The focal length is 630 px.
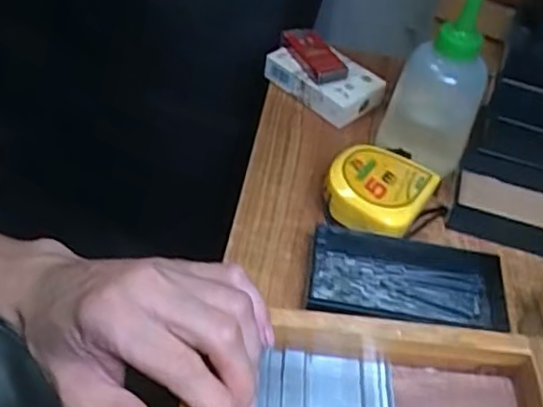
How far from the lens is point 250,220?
444mm

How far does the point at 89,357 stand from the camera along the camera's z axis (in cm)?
30.8

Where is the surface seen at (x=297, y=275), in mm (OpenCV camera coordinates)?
(17, 47, 406)

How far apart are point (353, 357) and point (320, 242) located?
87mm

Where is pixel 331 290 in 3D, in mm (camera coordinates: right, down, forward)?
(38, 55, 400)

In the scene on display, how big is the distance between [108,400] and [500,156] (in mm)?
334

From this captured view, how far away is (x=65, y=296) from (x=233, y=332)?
3.39 inches

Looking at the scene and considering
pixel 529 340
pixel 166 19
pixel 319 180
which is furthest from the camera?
pixel 166 19

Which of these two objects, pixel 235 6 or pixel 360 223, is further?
pixel 235 6

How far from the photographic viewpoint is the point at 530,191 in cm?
49.4

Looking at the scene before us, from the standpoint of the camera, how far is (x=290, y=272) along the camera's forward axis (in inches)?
16.07

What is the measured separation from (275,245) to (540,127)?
0.693 feet

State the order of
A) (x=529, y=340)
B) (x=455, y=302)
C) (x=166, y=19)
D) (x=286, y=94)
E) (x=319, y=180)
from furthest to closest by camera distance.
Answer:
(x=166, y=19) → (x=286, y=94) → (x=319, y=180) → (x=455, y=302) → (x=529, y=340)

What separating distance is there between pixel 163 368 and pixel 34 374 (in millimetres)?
496

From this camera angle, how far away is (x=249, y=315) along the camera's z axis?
0.322m

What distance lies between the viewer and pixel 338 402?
35.1cm

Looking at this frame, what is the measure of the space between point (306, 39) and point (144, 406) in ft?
1.189

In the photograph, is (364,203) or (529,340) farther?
(364,203)

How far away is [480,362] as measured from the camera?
36.0cm

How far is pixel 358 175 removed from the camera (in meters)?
0.439

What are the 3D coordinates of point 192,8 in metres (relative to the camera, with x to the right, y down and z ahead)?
(-0.089, -0.219, 0.707)

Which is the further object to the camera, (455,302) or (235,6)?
(235,6)

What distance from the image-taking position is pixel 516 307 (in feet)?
1.388
